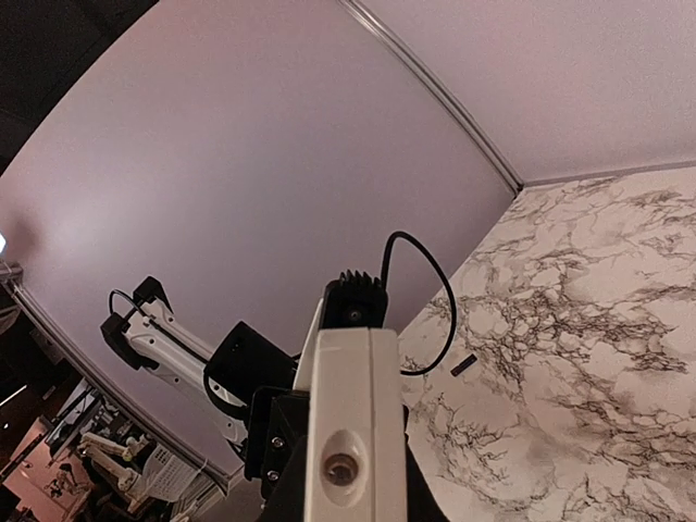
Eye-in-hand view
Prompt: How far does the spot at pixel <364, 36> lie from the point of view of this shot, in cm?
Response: about 79.3cm

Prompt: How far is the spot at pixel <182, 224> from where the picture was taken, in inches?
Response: about 29.1in

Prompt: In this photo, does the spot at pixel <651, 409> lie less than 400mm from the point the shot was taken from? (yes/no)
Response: yes

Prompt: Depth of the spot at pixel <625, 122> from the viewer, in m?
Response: about 0.465m

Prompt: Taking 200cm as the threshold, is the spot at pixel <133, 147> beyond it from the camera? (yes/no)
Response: no

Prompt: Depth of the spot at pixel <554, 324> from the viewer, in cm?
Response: about 42.8cm

